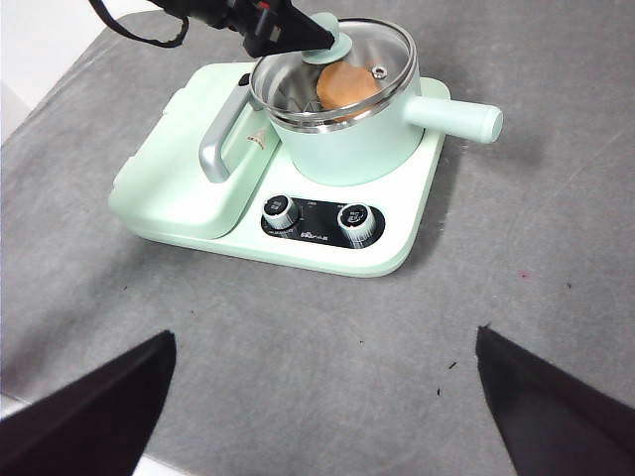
Q: Suppose a toy car drives from the flat mint-green griddle cover at <180, 169> straight to the photo's right side. Does it have to cross the middle of the photo?
A: yes
Q: If this photo were flipped top to bottom, which half would the part of the flat mint-green griddle cover at <180, 169> appear in, right or left?
A: left
